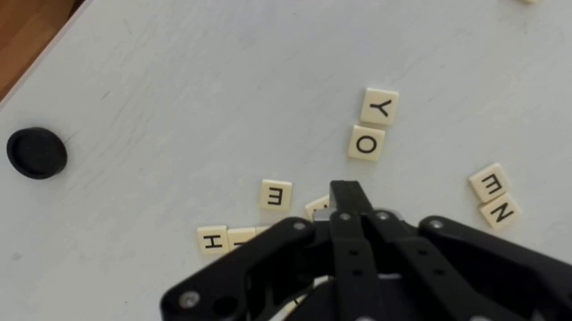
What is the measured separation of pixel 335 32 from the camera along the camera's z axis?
175 millimetres

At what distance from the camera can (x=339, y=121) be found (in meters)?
0.19

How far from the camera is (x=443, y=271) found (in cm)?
9.0

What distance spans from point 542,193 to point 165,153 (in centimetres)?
22.9

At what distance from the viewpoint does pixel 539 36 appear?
0.565 feet

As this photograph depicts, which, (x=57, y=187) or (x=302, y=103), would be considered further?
(x=57, y=187)

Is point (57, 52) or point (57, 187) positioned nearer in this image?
point (57, 52)

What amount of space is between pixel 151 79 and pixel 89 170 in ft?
0.23

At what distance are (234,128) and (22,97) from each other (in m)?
0.12

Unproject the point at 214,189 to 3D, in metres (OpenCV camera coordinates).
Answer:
(-0.046, 0.017, 0.203)

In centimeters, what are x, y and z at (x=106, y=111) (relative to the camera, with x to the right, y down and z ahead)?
(-10.6, -3.0, 19.2)

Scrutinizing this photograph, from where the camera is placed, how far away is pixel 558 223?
203mm

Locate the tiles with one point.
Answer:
(318, 207)

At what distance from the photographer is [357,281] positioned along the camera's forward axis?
8.5cm

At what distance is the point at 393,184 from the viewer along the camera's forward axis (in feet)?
0.65

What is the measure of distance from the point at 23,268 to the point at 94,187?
0.09 m

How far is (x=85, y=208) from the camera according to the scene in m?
0.21

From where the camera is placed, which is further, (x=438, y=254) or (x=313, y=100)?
(x=313, y=100)
